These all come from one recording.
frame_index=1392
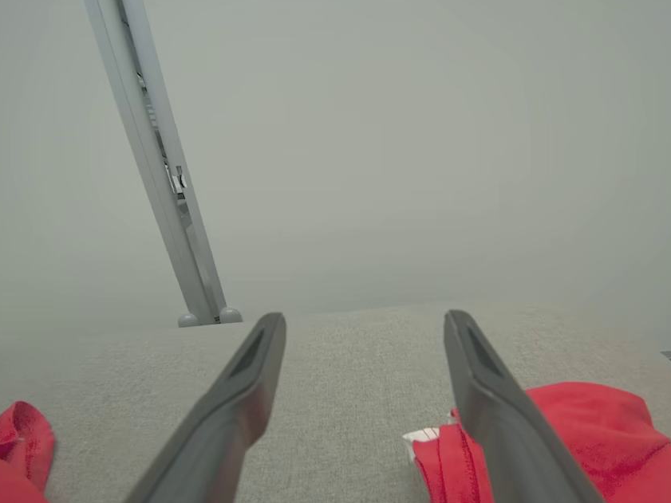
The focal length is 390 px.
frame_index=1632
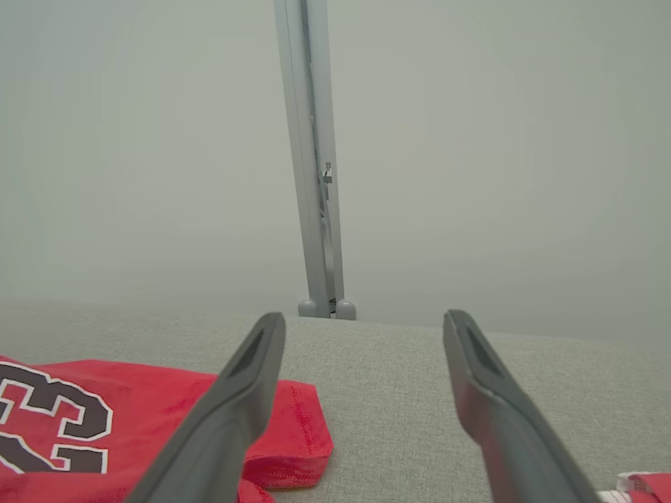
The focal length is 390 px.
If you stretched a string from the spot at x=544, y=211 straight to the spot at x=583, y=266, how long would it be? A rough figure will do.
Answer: around 11 cm
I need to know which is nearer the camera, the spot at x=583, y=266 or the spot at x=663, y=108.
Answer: the spot at x=663, y=108
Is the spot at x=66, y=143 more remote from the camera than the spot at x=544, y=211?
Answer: yes
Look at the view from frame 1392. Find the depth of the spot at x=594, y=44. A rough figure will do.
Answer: around 55 cm
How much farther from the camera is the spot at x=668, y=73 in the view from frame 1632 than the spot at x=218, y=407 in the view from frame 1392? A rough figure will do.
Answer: 42 cm
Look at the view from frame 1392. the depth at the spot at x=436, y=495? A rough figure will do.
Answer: around 16 cm
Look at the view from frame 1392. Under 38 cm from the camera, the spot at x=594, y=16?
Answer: no
